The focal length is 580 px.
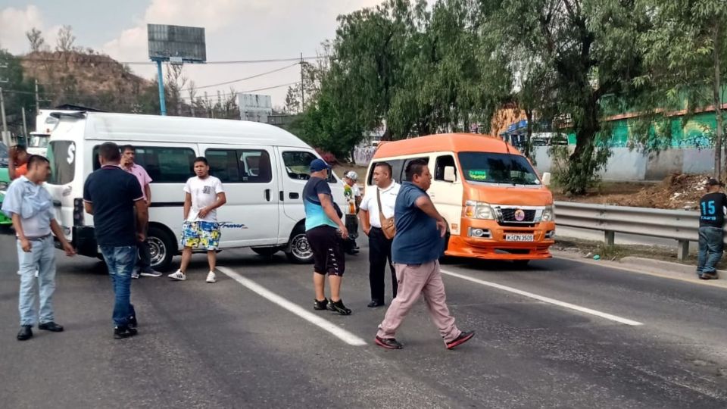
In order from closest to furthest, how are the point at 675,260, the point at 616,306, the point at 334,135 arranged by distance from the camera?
the point at 616,306 → the point at 675,260 → the point at 334,135

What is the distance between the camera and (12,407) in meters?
3.87

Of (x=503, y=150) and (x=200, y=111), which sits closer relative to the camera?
(x=503, y=150)

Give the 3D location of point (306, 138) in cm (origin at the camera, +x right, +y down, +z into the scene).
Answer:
(-504, -584, 5141)

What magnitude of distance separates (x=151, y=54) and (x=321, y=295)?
2253 inches

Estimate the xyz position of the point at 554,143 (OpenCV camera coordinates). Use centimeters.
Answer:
(658, -210, 2009)

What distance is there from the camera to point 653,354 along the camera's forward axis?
202 inches

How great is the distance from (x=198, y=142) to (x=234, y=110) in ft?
230

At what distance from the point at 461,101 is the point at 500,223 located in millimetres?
14445

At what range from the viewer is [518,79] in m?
18.6

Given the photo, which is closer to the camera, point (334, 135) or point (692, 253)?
point (692, 253)

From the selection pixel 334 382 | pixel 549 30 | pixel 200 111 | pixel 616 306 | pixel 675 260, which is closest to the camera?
pixel 334 382

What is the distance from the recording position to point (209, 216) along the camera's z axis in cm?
800

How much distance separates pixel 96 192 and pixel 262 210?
4186mm

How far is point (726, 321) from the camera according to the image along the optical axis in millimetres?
6297

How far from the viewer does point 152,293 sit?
7.36 meters

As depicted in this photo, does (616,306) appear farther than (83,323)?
Yes

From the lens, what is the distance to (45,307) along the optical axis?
5.60m

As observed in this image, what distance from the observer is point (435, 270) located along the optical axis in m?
5.21

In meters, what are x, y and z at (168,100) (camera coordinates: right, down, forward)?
(-23.22, -12.40, 69.50)

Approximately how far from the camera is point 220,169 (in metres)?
9.23

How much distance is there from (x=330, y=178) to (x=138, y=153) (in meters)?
3.21

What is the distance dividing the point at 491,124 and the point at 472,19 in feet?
15.4
